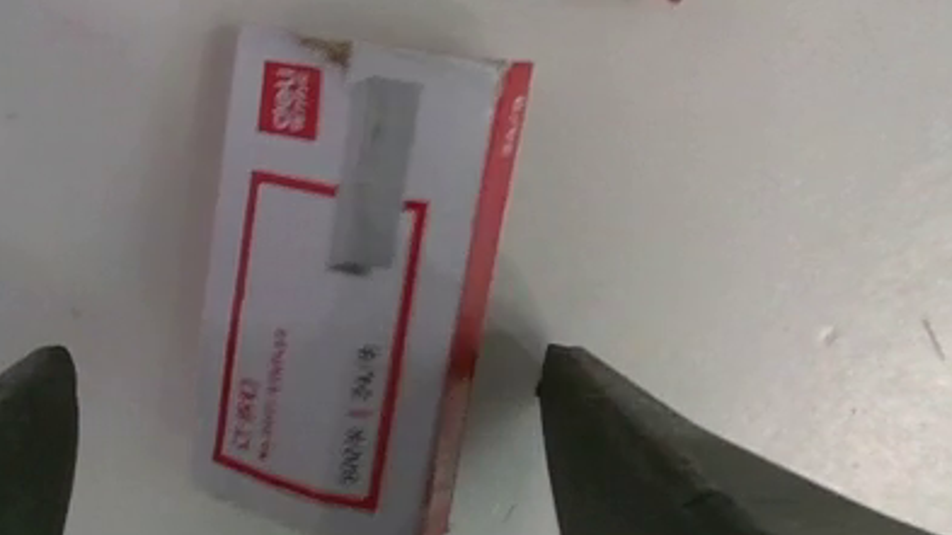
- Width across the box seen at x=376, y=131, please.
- 3.9 centimeters
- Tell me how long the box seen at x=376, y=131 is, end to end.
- 6.5 centimeters
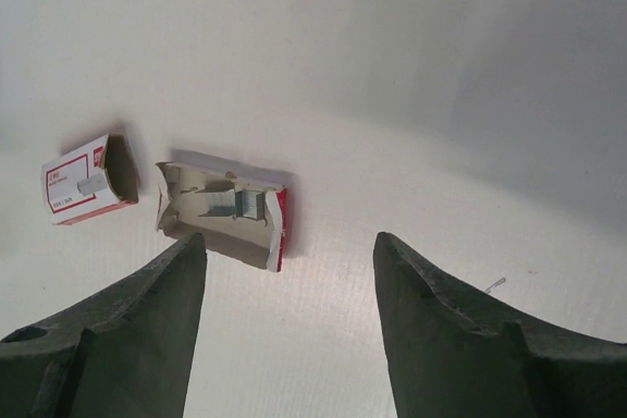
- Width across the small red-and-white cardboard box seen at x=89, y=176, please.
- 3.9 centimeters
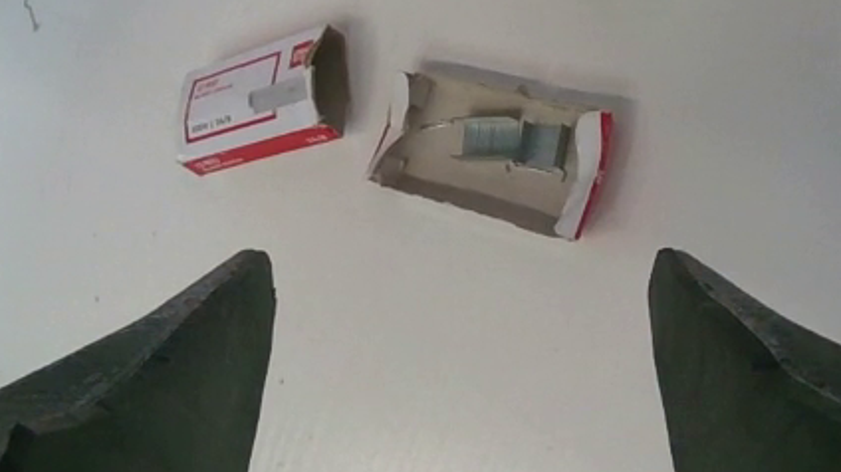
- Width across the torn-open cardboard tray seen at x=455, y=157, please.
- 4.3 centimeters
